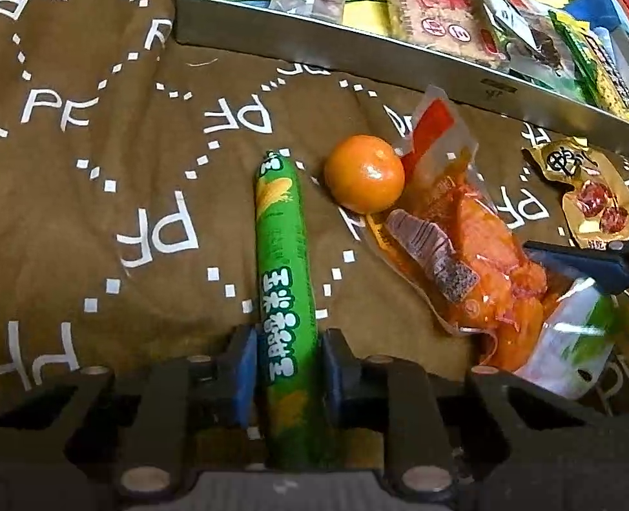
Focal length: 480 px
> How far away does the surface at (617, 172) sit from the point where this was shot, in cm?
approximately 26.5 centimetres
> How much distance separates the camera from the surface at (159, 345), in cm?
approximately 13.5 centimetres
> Please tell me whether the surface at (452, 99) or the surface at (265, 166) is farther from the camera.
the surface at (452, 99)
